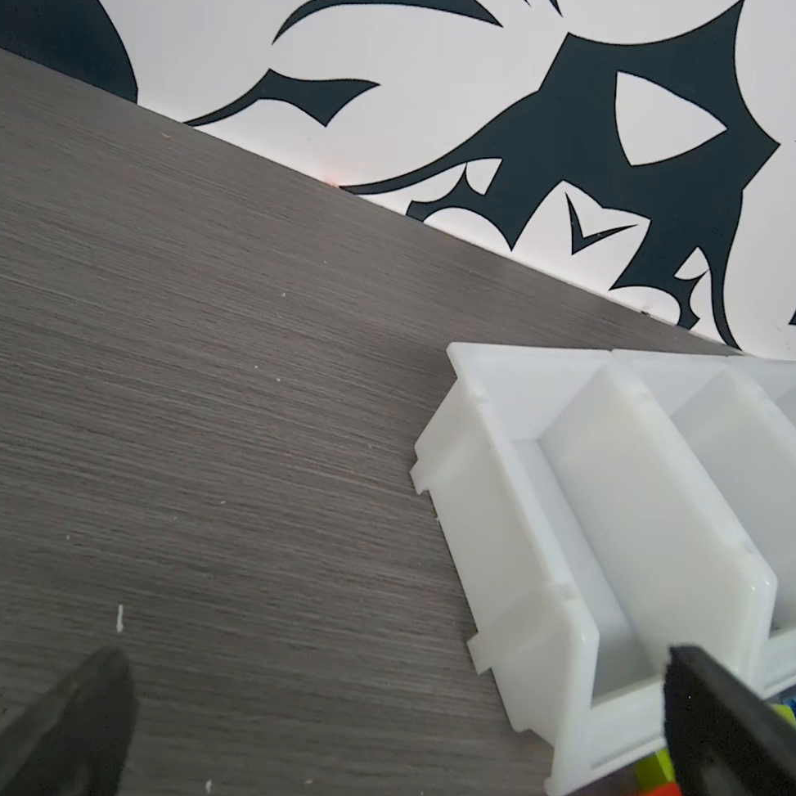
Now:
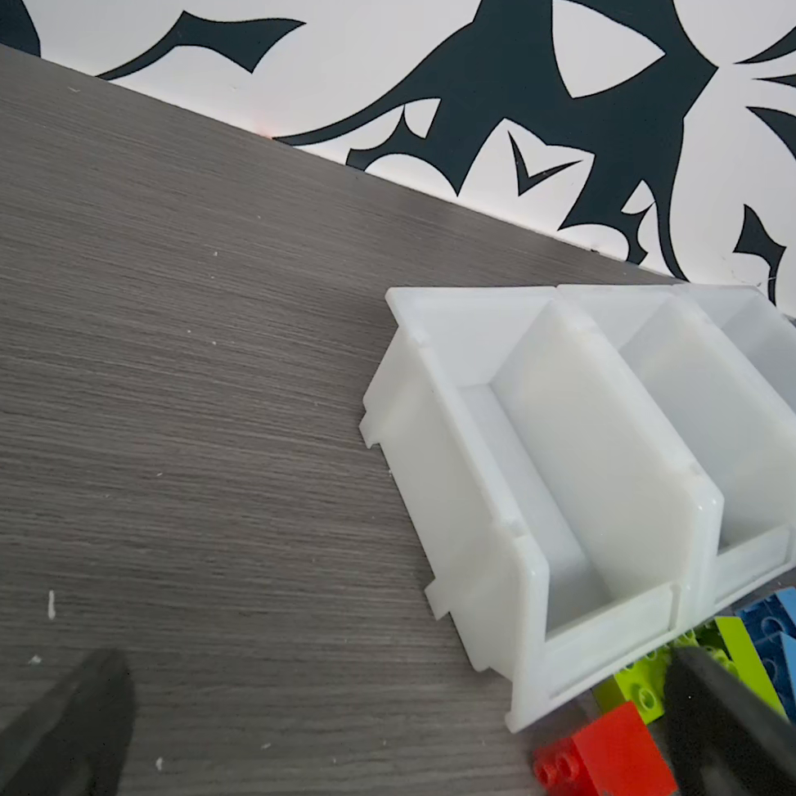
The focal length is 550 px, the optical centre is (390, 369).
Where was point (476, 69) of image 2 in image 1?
[539, 134]
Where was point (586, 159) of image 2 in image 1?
[641, 223]
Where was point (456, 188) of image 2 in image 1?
[510, 243]
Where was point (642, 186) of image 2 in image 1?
[697, 253]
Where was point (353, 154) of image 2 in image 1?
[413, 205]
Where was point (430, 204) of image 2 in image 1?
[485, 257]
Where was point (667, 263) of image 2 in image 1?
[719, 330]
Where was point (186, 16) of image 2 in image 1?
[270, 74]
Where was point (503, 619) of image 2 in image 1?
[548, 682]
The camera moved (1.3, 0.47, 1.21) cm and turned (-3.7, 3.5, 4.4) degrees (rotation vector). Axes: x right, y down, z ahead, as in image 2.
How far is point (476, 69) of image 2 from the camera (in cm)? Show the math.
Match in image 1: (539, 134)
Lens distortion: small, but non-square pixels can throw off triangulation
Estimated depth ≈ 49.2 cm
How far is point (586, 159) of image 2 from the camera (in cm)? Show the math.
Match in image 1: (641, 223)
Lens distortion: small, but non-square pixels can throw off triangulation
Estimated depth ≈ 55.8 cm
